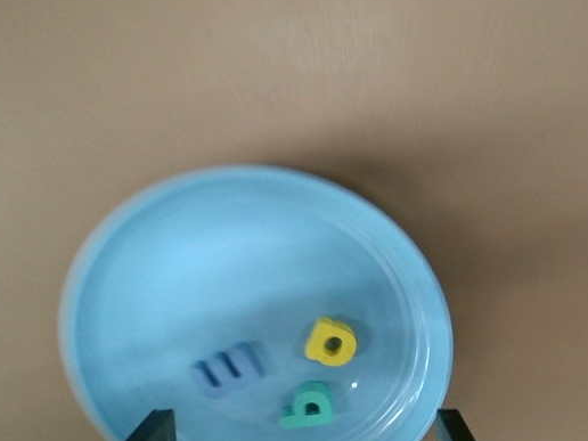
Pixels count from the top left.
Lateral offset, tool tip to the blue plate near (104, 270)? 10.5 cm left
Advance the TCP 3.1 cm along its approach direction: would it remain short of the blue plate? yes
Relative to the claw's center line in the wrist camera, how far up or down is the blue plate? 4.8 cm up
